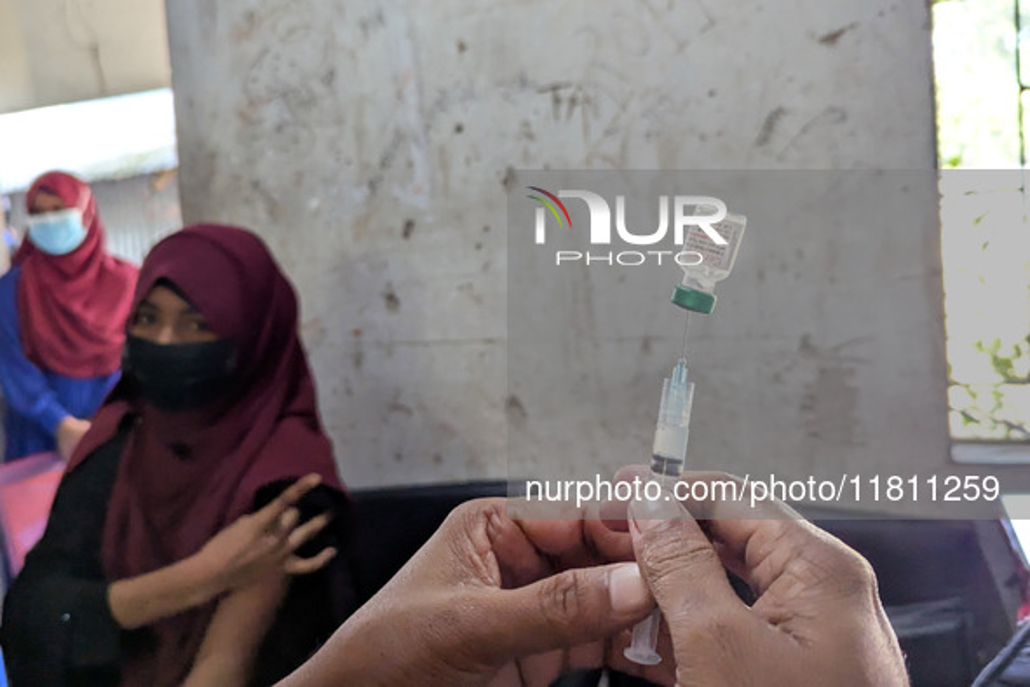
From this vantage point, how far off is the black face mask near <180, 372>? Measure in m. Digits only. 1.50
